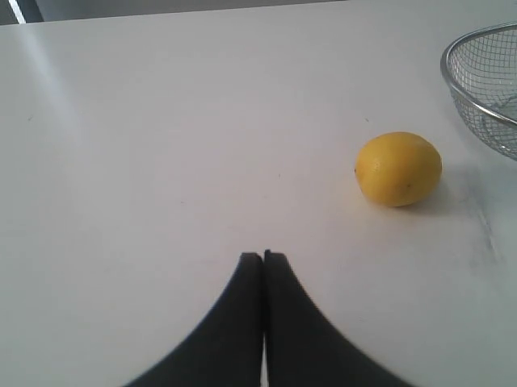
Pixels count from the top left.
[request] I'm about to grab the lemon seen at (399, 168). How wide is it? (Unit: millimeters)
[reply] 61 mm
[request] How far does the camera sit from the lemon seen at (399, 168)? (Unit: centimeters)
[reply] 27.4 cm
